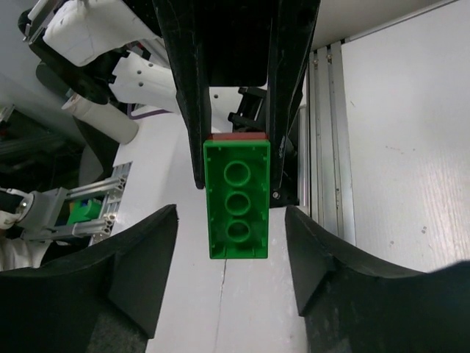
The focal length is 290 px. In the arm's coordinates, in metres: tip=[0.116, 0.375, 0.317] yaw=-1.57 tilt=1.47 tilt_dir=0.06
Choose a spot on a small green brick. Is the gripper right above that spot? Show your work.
Small green brick: at (237, 165)
Going straight down, the gripper lands at: (230, 211)
Error right in the image ≈ 0.014 m
Error up in the image ≈ 0.015 m
Image right, in the arm's axes = (cos(yaw), sin(yaw)) = (cos(-1.57), sin(-1.57)) = (0.001, -1.000)
Image up, in the arm's axes = (-sin(yaw), cos(yaw)) = (1.000, 0.001)
Move = error right × image right + error up × image up = 0.014 × (0.001, -1.000) + 0.015 × (1.000, 0.001) = (0.015, -0.014) m
Goal = tip + move = (0.116, 0.375) + (0.015, -0.014) = (0.131, 0.361) m
Distance to move = √(0.015² + (-0.014)²) = 0.021 m
Lined up (within 0.02 m)? 0.021 ≥ 0.02, so no
